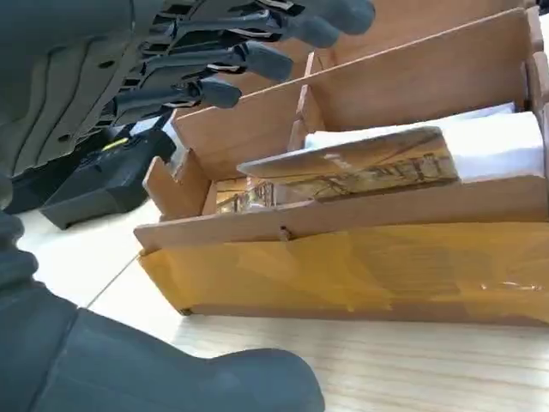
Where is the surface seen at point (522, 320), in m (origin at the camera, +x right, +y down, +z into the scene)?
(0.097, 0.045, 0.142)

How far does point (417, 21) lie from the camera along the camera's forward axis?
202 millimetres

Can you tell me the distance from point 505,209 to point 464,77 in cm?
7.7

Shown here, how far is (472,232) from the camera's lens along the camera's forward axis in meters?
0.126

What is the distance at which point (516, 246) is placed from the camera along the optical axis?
122 mm

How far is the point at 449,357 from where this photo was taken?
149mm

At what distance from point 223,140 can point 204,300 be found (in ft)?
0.327

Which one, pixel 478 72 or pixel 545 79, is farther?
pixel 478 72

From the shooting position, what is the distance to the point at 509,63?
0.517 ft

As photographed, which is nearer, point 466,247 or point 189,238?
point 466,247

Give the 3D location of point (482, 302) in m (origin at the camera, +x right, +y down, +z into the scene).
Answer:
(0.081, 0.038, 0.142)

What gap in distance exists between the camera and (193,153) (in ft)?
0.834

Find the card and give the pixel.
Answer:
(353,164)

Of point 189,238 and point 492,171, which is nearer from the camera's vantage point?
point 492,171

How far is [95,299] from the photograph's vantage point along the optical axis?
306 mm

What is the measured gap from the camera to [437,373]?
5.75 inches

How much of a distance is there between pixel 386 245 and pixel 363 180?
0.031 m

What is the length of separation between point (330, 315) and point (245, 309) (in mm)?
50
